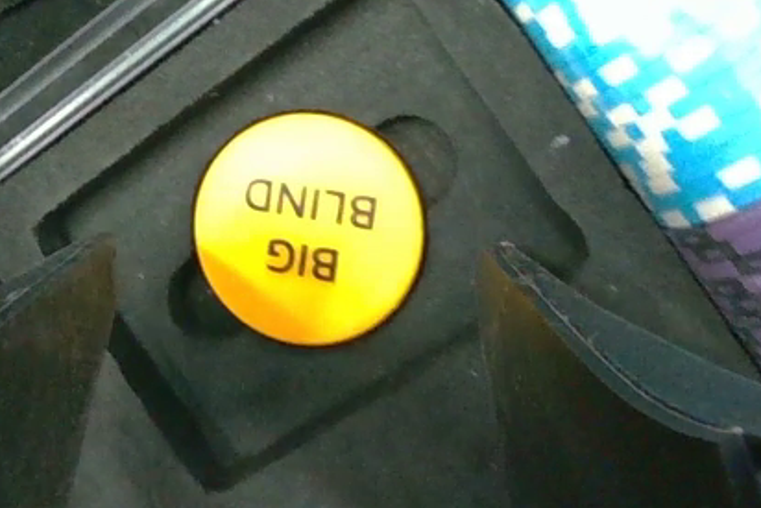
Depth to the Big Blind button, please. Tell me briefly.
Seen from the camera, the Big Blind button lies at a depth of 0.167 metres.
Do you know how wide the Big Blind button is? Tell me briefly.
A gripper closing on the Big Blind button needs an opening of about 0.049 metres.
